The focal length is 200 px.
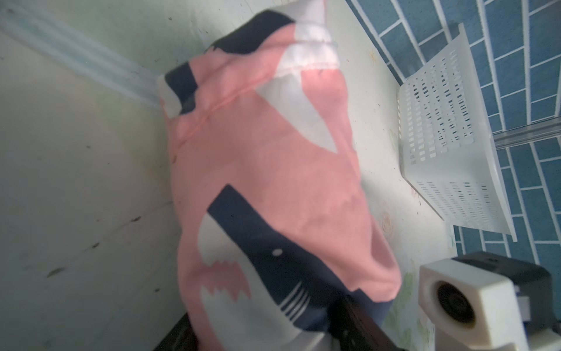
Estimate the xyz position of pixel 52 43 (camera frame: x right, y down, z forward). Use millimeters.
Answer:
(-95, -56, 84)

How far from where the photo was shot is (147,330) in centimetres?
8.9

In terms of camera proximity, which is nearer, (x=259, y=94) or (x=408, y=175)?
(x=259, y=94)

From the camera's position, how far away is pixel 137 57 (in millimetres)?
103

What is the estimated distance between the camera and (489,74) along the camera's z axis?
0.396 meters

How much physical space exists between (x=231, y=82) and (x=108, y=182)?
0.073 m

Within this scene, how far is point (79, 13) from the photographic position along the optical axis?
9.1cm

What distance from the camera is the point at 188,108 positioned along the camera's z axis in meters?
0.068

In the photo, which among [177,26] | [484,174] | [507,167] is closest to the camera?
[177,26]

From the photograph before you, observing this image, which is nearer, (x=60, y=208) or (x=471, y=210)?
(x=60, y=208)

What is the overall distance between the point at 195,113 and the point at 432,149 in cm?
35.2

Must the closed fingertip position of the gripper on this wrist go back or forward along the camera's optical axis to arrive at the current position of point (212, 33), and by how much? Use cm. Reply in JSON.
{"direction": "forward", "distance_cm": 3.9}

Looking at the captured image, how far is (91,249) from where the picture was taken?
0.081 metres

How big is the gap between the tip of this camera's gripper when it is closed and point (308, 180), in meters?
0.062

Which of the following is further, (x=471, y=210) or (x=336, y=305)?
(x=471, y=210)

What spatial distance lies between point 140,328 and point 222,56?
111mm

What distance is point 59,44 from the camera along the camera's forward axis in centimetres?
8.5

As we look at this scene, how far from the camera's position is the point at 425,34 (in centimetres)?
33.9

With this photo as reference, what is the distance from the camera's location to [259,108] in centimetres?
6.0

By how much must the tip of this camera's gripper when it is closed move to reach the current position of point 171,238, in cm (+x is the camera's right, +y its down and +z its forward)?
(-5.3, -2.5, 0.5)

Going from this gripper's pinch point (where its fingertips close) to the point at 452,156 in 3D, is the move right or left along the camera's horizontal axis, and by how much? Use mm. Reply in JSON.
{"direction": "right", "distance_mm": 244}

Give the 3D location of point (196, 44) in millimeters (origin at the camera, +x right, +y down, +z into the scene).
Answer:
(-51, -84, 126)

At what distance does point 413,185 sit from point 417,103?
0.445 ft

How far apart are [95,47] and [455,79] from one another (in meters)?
0.421

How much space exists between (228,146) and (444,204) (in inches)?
17.81

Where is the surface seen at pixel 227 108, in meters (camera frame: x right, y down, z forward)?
(-0.015, -0.022, 0.062)

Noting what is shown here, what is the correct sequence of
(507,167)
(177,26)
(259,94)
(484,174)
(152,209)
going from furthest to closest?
(507,167), (484,174), (177,26), (152,209), (259,94)
